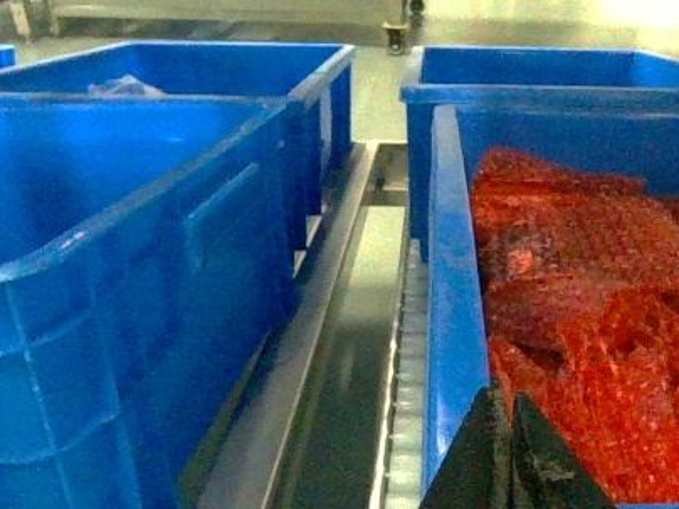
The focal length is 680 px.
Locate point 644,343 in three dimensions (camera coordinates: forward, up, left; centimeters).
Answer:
(35.1, -4.9, -16.6)

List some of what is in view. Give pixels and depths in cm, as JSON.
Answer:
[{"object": "box", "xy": [44, 341], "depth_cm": 25.2}]

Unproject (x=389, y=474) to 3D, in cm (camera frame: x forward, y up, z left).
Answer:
(40.6, -13.3, -3.0)

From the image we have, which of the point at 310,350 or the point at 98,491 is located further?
the point at 310,350

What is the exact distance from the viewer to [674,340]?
34.5 cm

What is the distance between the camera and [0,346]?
0.245 meters

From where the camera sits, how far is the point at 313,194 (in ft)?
2.469

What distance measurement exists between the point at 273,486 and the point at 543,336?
0.562ft

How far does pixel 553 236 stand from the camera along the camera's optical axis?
18.48 inches

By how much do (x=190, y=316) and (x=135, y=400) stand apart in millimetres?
70

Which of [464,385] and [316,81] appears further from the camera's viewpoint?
[316,81]

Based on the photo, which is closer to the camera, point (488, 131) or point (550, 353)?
point (550, 353)

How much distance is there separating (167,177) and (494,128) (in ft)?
1.034

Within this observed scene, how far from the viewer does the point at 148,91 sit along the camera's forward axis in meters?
0.833

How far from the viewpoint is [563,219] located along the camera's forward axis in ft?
1.584

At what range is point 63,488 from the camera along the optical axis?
0.902ft

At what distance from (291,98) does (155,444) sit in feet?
1.185

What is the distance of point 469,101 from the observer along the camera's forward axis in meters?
0.574
